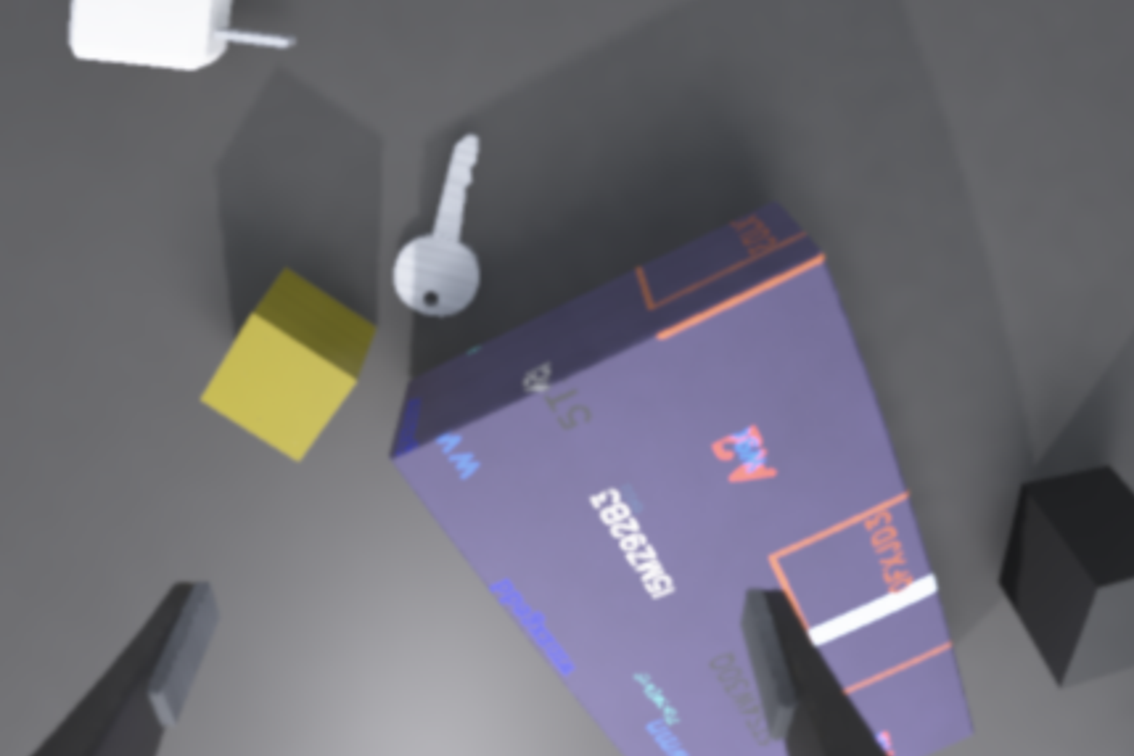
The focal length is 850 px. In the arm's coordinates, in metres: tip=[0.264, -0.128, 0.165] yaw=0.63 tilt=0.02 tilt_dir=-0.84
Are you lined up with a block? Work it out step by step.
Block: at (292, 366)
Going straight down, the gripper lands at: (497, 323)
Error right in the picture ≈ -0.044 m
Error up in the picture ≈ 0.002 m
Picture right, in the arm's axes = (cos(yaw), sin(yaw)) = (cos(0.63), sin(0.63)) = (0.808, 0.589)
Picture up, in the arm's axes = (-sin(yaw), cos(yaw)) = (-0.589, 0.808)
Move = error right × picture right + error up × picture up = -0.044 × (0.808, 0.589) + 0.002 × (-0.589, 0.808) = (-0.037, -0.024) m
New position = tip + move = (0.264, -0.128) + (-0.037, -0.024) = (0.227, -0.152) m
Length of the move = √((-0.037)² + (-0.024)²) = 0.044 m
Lined up (within 0.02 m)? 0.044 ≥ 0.02, so no
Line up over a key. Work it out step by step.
Key: at (442, 247)
Going straight down, the gripper lands at: (497, 323)
Error right in the picture ≈ -0.012 m
Error up in the picture ≈ 0.020 m
Picture right, in the arm's axes = (cos(yaw), sin(yaw)) = (cos(0.63), sin(0.63)) = (0.808, 0.589)
Picture up, in the arm's axes = (-sin(yaw), cos(yaw)) = (-0.589, 0.808)
Move = error right × picture right + error up × picture up = -0.012 × (0.808, 0.589) + 0.020 × (-0.589, 0.808) = (-0.021, 0.009) m
New position = tip + move = (0.264, -0.128) + (-0.021, 0.009) = (0.243, -0.119) m
Length of the move = √((-0.021)² + 0.009²) = 0.023 m
Lined up before moving (within 0.02 m)? 0.023 ≥ 0.02, so no
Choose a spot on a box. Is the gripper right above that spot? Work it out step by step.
Box: at (688, 503)
Going straight down, the gripper lands at: (497, 323)
Error right in the picture ≈ 0.042 m
Error up in the picture ≈ -0.027 m
Picture right, in the arm's axes = (cos(yaw), sin(yaw)) = (cos(0.63), sin(0.63)) = (0.808, 0.589)
Picture up, in the arm's axes = (-sin(yaw), cos(yaw)) = (-0.589, 0.808)
Move = error right × picture right + error up × picture up = 0.042 × (0.808, 0.589) + (-0.027) × (-0.589, 0.808) = (0.050, 0.003) m
New position = tip + move = (0.264, -0.128) + (0.050, 0.003) = (0.314, -0.125) m
Length of the move = √(0.050² + 0.003²) = 0.050 m
Lined up (within 0.02 m)? 0.050 ≥ 0.02, so no
